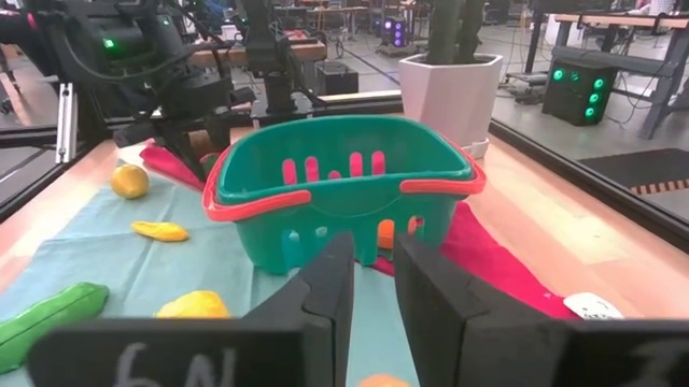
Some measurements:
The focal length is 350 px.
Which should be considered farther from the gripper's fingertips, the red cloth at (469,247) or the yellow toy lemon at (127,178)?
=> the yellow toy lemon
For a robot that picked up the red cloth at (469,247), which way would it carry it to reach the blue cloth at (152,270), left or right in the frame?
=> left
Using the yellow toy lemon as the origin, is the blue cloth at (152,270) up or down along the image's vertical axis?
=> down
